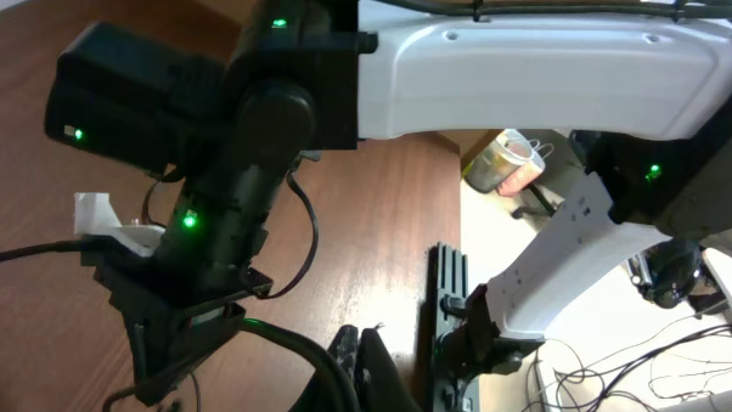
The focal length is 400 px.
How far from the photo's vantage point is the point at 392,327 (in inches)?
21.54

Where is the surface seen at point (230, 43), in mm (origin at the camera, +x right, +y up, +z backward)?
(-267, 322, -778)

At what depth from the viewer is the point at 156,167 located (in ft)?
0.73

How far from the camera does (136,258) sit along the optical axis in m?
0.25

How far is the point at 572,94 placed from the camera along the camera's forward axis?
19.9 centimetres

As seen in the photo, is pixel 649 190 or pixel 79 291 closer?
pixel 649 190

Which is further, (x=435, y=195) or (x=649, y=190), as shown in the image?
(x=435, y=195)

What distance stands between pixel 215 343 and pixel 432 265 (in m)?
0.45

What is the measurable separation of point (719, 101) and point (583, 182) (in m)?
0.11

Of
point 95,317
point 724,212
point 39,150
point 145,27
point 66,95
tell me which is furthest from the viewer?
point 145,27

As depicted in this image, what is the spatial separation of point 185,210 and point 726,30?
30.1cm

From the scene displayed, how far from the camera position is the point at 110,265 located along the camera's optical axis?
0.23 meters

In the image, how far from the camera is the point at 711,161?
20.6cm

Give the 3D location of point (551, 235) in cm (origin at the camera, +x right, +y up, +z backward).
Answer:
(16.1, -2.5, -34.0)

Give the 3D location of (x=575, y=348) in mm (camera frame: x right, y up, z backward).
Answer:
(1029, -698, -1914)

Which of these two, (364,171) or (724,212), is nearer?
(724,212)

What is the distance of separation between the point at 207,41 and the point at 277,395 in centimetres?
64.3

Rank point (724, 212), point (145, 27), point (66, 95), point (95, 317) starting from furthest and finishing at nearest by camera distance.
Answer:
1. point (145, 27)
2. point (95, 317)
3. point (724, 212)
4. point (66, 95)

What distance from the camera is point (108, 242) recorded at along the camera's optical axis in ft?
0.86

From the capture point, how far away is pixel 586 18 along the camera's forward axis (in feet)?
0.64

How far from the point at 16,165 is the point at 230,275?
1.247 ft

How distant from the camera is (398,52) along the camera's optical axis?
17.8cm

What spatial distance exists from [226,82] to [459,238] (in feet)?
1.99
